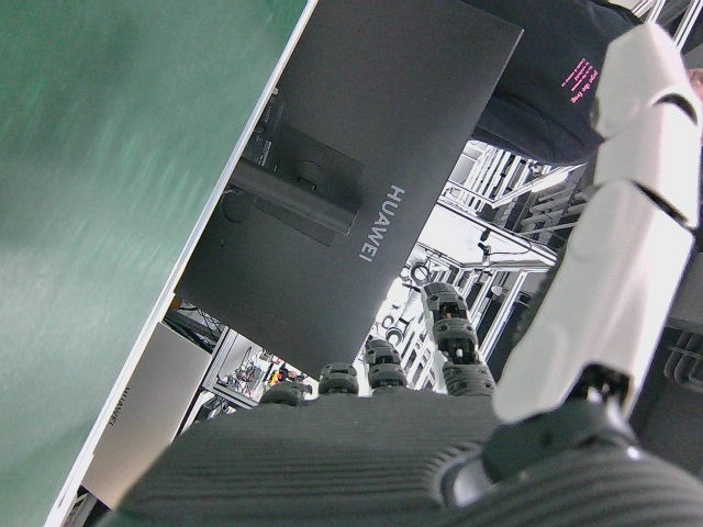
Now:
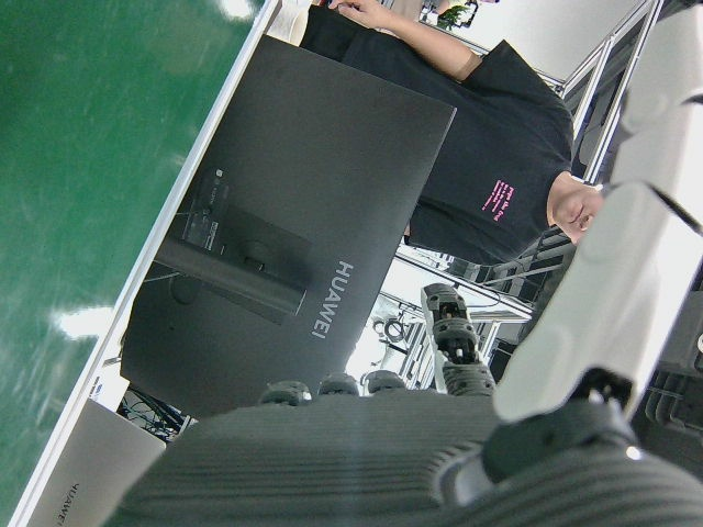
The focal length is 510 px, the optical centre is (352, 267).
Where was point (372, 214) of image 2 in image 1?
[428, 139]
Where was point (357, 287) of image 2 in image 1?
[407, 211]
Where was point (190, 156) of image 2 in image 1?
[286, 45]
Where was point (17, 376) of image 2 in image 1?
[139, 236]
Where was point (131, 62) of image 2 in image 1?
out of view
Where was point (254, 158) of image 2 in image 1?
[311, 76]
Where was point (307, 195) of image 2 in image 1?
[362, 117]
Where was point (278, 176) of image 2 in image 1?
[334, 95]
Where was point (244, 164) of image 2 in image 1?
[300, 81]
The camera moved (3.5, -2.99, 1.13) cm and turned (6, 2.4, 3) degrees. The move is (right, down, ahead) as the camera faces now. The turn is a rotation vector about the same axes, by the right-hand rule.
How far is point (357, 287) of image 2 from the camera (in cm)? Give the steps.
Same point in image 1: (407, 211)
Lens distortion: small
Without the rotation = (407, 211) rotated by (-6, -2.4, -3) degrees = (384, 263)
Shift in x = 384 - 357 = 27 px
Pixels from centre = 384 - 352 = 32 px
Depth = (focal length * move right - pixels from centre * move ahead) / shift = (510 * 3.5 - 32 * 1.13) / 27 = (1785 - 36.16) / 27 = 1748.84 / 27 = 64.8 cm
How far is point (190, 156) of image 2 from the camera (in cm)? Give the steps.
Same point in image 1: (286, 45)
Lens distortion: small
Without the rotation = (286, 45) rotated by (-6, -2.4, -3) degrees = (257, 109)
Shift in x = 257 - 190 = 67 px
Pixels from centre = 257 - 352 = -95 px
Depth = (focal length * move right - pixels from centre * move ahead) / shift = (510 * 3.5 - (-95) * 1.13) / 67 = (1785 - (-107.35)) / 67 = 1892.35 / 67 = 28.2 cm
